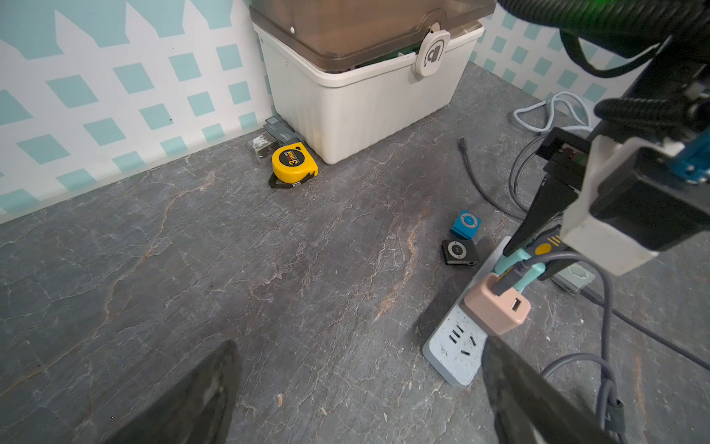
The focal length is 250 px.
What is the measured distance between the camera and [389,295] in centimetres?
27.9

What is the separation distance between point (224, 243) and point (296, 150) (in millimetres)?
152

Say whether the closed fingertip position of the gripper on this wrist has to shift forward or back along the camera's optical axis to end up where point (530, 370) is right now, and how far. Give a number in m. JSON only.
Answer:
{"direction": "back", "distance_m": 0.020}

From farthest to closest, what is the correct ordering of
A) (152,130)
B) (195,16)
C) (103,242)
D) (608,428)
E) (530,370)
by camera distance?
1. (152,130)
2. (195,16)
3. (103,242)
4. (608,428)
5. (530,370)

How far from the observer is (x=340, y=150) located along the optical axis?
0.361 m

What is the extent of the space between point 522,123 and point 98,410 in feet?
2.235

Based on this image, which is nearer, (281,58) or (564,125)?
(281,58)

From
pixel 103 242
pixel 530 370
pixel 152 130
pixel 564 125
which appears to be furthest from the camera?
pixel 564 125

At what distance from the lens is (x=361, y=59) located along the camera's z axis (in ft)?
0.899

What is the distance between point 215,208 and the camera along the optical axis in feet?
1.047

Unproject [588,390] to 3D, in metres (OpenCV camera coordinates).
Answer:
(0.227, 0.162, 0.244)

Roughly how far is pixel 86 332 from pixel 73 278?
62 mm

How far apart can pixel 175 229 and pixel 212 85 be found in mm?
212

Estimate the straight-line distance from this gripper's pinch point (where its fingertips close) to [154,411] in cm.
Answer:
6.1

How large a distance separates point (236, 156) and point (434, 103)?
0.352 meters

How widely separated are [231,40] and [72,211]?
28.6cm

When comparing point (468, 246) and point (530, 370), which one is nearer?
point (530, 370)

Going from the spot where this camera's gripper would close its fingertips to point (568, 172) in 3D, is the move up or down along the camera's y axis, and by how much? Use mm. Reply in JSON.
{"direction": "up", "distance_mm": 79}

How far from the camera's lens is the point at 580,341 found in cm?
27.0

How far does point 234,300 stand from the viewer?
0.259 m

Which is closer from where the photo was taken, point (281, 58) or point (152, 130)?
point (281, 58)

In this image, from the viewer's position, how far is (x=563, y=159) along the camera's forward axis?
0.181m

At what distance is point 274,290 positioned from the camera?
26.9cm

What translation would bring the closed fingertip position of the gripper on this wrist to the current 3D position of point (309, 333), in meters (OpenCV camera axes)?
(-0.049, 0.061, 0.153)

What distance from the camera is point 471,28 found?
0.378 metres

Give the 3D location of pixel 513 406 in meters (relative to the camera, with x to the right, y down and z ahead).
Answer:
(0.049, 0.057, 0.079)

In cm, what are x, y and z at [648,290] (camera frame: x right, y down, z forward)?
(36.8, 9.0, 31.5)
